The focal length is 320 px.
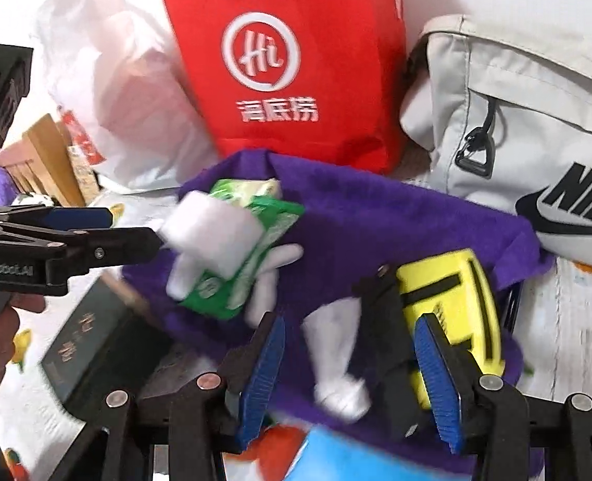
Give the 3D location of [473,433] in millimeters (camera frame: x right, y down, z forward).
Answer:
(39, 46, 57)

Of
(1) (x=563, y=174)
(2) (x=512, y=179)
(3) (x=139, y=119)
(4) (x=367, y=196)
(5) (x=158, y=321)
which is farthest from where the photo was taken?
(3) (x=139, y=119)

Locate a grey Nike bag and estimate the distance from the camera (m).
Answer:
(578, 155), 0.157 m

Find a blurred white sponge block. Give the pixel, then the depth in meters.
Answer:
[213, 228], 0.239 meters

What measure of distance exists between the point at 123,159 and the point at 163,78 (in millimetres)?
116

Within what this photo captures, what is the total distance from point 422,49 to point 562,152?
15.8 cm

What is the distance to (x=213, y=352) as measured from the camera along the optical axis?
0.698ft

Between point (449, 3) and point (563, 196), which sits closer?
point (563, 196)

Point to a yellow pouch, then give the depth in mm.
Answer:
[452, 299], 186 mm

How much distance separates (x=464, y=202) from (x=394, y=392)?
0.552 ft

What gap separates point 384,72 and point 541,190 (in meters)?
0.168

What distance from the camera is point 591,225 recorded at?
171 mm

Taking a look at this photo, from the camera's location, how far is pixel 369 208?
0.986 ft

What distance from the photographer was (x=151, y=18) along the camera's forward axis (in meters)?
0.393

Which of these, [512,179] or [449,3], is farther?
[449,3]

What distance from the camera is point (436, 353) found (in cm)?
8.5

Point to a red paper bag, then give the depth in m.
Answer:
(290, 55), 0.260 m

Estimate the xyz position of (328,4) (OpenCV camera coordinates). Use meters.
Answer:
(0.018, -0.193, 0.212)

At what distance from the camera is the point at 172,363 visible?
0.830 ft

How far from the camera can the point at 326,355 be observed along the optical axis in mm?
205

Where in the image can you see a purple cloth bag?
(395,222)

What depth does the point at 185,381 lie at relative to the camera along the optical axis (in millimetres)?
239
